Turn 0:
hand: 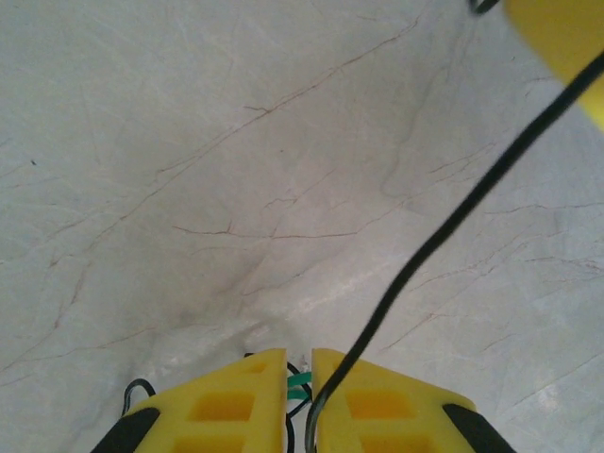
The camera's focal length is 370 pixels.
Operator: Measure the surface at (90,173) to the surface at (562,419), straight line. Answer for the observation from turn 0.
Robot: 9.3in
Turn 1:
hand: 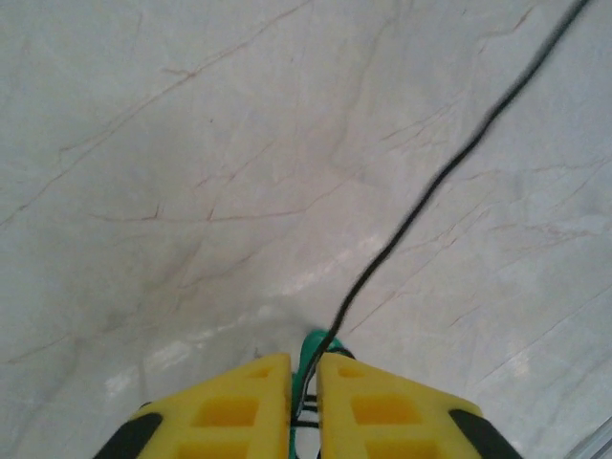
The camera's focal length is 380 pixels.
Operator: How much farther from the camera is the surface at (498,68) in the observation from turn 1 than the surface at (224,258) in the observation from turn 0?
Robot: 0.9in
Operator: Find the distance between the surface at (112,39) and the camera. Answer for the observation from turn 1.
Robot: 3.6in
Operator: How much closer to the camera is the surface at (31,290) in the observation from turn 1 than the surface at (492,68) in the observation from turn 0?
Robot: 1.6in
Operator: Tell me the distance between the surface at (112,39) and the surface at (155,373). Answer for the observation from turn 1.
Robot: 3.6in
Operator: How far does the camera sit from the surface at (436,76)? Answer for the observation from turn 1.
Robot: 5.1in
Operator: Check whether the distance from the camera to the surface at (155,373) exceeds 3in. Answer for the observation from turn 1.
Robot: Yes
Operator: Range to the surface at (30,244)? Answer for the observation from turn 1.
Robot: 3.7in
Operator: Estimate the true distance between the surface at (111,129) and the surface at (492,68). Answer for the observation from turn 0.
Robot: 5.2in
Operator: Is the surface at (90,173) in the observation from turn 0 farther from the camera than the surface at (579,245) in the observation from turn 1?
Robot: No
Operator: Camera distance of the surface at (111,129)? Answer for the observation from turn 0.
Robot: 4.0in
